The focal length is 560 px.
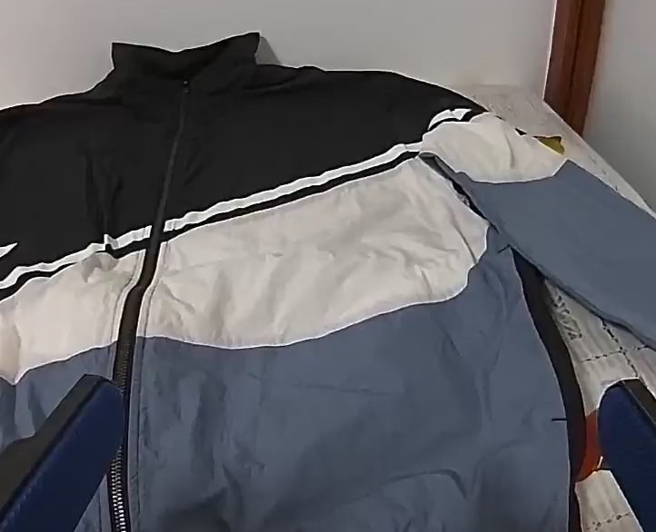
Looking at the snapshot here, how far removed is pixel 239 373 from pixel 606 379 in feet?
0.810

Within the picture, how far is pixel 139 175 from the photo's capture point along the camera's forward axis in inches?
22.25

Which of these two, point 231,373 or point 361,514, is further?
point 231,373

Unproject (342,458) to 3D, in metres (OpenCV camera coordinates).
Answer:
(0.007, 0.107, 0.299)

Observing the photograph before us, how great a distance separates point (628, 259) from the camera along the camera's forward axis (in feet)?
1.433

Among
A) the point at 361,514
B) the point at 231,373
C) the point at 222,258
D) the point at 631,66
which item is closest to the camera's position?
the point at 361,514

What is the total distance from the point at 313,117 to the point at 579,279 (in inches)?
14.57

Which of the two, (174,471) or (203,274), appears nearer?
(174,471)

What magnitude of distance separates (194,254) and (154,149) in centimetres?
20.9

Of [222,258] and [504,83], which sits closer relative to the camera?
[222,258]

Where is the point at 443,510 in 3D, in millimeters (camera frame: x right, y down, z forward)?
(59, 131, 273)

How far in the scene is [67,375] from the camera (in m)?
0.346

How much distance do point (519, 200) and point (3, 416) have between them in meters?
0.459

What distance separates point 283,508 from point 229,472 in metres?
0.037

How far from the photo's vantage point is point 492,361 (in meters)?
0.350

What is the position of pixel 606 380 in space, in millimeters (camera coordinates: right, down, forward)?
(189, 82, 346)

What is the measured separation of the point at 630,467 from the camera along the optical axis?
0.095 m

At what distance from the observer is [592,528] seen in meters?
0.259

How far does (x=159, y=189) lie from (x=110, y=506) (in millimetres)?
347

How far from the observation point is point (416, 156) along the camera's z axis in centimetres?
57.0

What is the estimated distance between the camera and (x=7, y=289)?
16.55 inches

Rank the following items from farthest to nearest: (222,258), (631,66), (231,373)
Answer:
(631,66) → (222,258) → (231,373)

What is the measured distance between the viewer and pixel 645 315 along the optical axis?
38.5 cm
